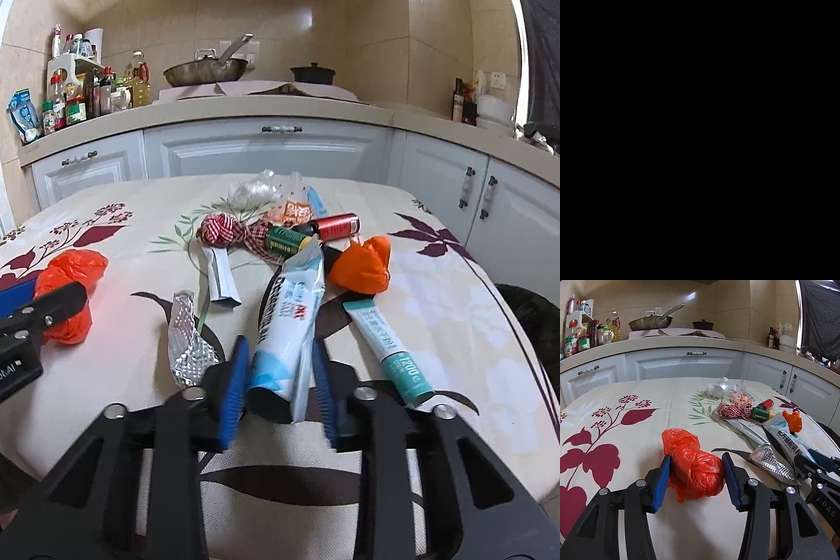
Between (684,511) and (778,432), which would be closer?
(684,511)

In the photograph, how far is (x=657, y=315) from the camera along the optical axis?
23.60 inches

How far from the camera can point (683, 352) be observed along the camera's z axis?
659mm

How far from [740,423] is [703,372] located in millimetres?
659

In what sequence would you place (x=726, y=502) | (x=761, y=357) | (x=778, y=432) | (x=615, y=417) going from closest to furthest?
(x=726, y=502)
(x=778, y=432)
(x=615, y=417)
(x=761, y=357)

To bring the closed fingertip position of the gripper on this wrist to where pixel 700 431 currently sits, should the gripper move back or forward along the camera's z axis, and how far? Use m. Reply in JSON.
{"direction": "forward", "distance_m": 0.083}

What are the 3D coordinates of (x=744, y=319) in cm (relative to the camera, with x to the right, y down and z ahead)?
(38.3, -86.7, 85.1)

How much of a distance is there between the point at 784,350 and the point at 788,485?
1224 mm

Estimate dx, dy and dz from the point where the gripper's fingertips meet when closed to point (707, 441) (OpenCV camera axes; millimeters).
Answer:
(15, -8, 65)

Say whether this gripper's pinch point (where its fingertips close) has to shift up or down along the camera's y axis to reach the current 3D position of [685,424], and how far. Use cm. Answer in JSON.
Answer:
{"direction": "up", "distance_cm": 3.1}

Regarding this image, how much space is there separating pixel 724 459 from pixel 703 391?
0.936 ft

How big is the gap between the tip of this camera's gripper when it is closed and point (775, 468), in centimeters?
9.9

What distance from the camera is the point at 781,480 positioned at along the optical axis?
12.6 centimetres

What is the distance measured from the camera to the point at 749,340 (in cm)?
91.2

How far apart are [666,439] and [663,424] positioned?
10.1 cm

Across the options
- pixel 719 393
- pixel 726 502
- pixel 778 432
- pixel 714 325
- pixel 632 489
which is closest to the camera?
pixel 632 489

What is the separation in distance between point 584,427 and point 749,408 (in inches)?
13.69

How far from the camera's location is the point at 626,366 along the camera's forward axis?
1.786 ft

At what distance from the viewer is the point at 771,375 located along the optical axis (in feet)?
2.449

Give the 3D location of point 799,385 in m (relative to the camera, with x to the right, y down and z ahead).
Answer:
(0.579, -0.204, 0.591)

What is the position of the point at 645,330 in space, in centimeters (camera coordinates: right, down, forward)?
(-33.5, -56.3, 63.7)

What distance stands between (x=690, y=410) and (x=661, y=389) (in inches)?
6.30

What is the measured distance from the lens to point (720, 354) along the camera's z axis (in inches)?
31.04

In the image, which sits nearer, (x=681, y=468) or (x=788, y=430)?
(x=681, y=468)

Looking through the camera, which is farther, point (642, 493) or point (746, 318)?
point (746, 318)

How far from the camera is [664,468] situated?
92 mm

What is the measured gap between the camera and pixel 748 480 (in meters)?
0.075
